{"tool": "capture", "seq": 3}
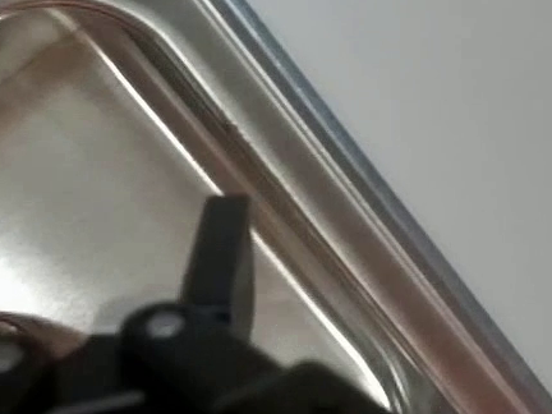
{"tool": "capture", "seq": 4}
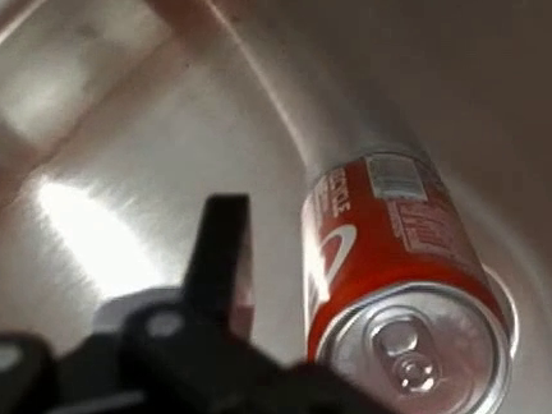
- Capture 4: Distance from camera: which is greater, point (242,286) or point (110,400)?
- That's point (242,286).
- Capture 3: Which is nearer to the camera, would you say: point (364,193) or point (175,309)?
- That's point (175,309).
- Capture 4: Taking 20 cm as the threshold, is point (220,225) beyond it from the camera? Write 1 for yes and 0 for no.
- 0
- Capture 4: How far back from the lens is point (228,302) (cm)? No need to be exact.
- It's roughly 13 cm from the lens.
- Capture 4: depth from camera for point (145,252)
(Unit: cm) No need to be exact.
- 26 cm or so.
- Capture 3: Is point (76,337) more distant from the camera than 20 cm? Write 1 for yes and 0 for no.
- 1
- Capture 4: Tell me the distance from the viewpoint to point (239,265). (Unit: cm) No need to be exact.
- Around 14 cm.
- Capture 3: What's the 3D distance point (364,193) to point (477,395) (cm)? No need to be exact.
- That's roughly 10 cm.
